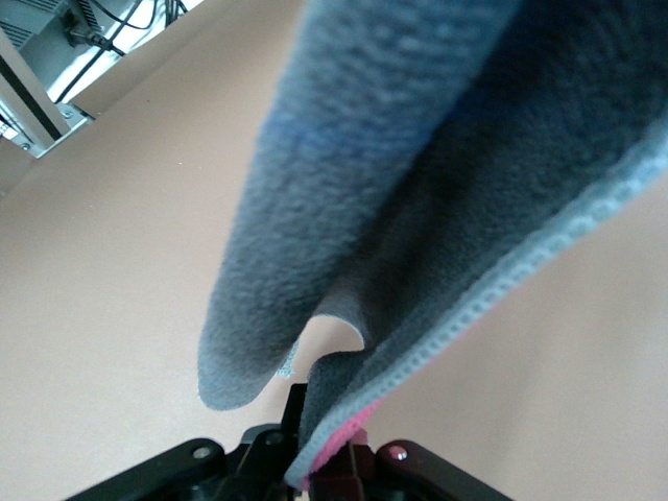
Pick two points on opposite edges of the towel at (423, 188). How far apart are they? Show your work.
Actual size ≈ 6.3 cm
Edges: (295, 44), (511, 287)
Size in the image = √((511 − 295)² + (287 − 44)²) = 325 px
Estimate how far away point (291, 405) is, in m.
0.143
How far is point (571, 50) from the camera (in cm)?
6.8
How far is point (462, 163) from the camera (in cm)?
9.8
